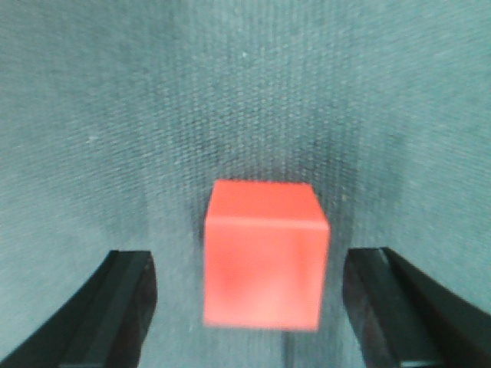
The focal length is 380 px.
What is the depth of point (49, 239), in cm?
15.0
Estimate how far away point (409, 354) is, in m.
0.074
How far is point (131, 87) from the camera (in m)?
0.133
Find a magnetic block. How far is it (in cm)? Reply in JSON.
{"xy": [266, 229], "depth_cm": 11.0}
